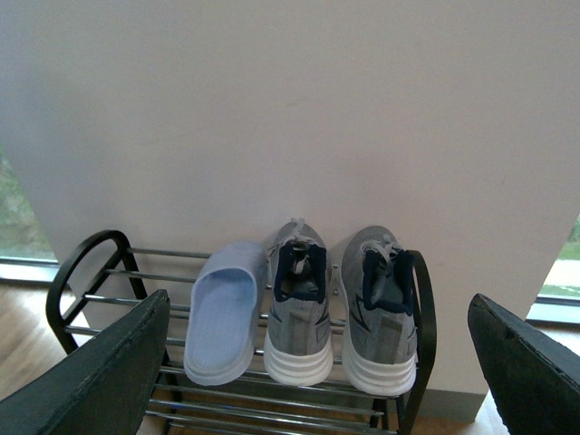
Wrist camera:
The gap between the jaw tips and the sneaker located at column 375, row 281 is about 0.34 m.
